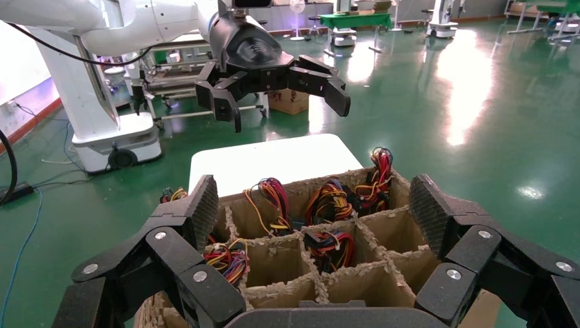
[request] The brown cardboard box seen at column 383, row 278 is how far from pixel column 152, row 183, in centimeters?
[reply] Approx. 211.2 cm
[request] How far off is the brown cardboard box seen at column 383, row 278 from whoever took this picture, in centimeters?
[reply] Approx. 37.9 cm
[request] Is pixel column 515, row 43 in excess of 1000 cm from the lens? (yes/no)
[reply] No
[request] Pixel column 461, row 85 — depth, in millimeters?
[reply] Approx. 3539 mm
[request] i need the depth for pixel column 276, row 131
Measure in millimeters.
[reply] Approx. 2748 mm
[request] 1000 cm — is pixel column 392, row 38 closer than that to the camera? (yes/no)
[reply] Yes
